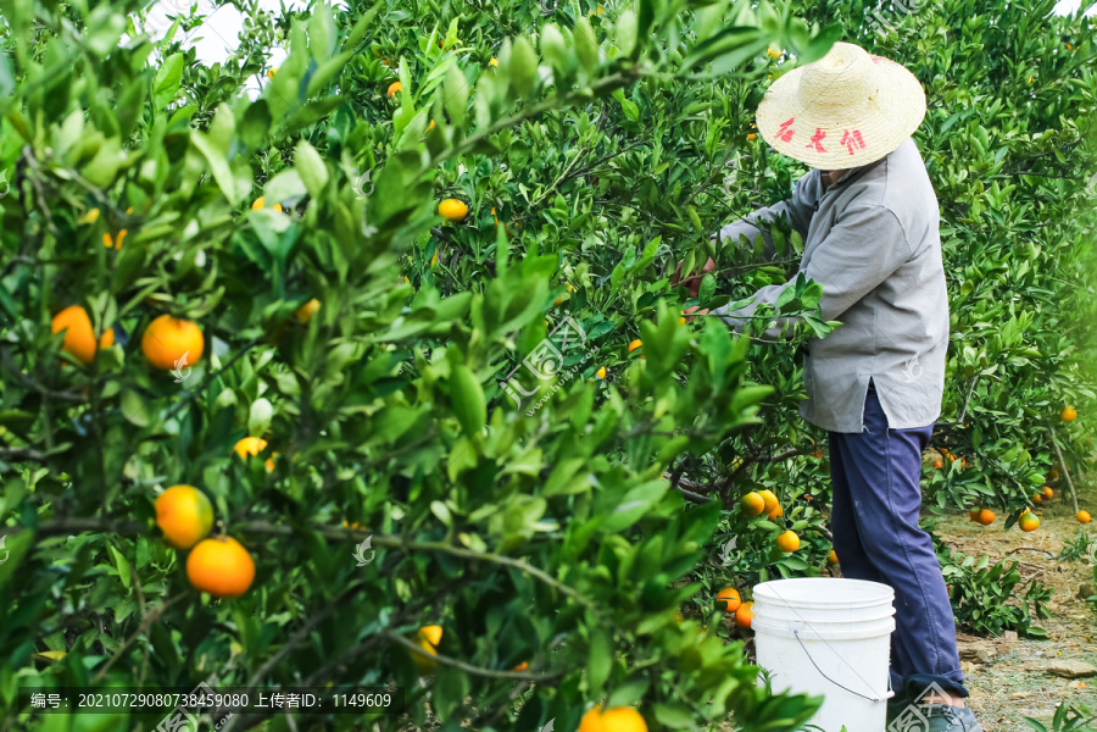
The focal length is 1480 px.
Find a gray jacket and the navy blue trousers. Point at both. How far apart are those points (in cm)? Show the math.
Gray jacket: pixel (867, 292), depth ≈ 333.2 cm
Navy blue trousers: pixel (894, 545), depth ≈ 337.8 cm
Offset across the image ≈ 57.9 cm
Depth offset = 337.8 - 333.2 = 4.6 cm
Total distance = sqrt(offset across the image^2 + depth offset^2) = sqrt(57.9^2 + 4.6^2) = 58.1 cm
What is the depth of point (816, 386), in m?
3.46
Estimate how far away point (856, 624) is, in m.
3.20
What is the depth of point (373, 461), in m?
1.99
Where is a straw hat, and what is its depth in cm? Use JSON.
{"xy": [841, 109], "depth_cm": 340.0}
